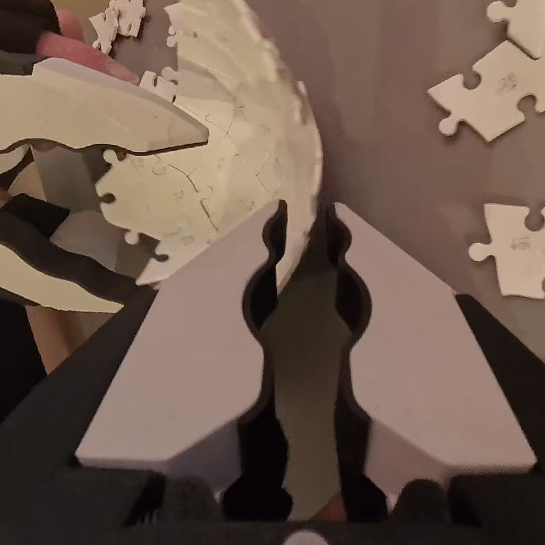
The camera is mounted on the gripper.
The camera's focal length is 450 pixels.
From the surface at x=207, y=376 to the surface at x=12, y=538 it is 32 mm.
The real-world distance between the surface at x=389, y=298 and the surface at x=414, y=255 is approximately 65 mm.
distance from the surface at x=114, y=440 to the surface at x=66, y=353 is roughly 271 mm
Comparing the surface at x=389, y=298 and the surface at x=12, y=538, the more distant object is the surface at x=389, y=298.
